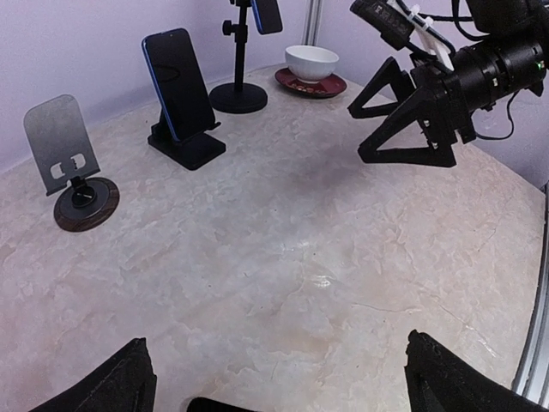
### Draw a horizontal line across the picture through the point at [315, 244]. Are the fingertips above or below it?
below

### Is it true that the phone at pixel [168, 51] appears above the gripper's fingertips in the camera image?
yes

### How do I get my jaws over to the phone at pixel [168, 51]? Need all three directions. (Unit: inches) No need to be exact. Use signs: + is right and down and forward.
-5, -5, 13

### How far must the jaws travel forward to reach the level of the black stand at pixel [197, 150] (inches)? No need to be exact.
14

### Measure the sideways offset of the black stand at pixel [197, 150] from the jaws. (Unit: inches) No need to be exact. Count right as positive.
-4

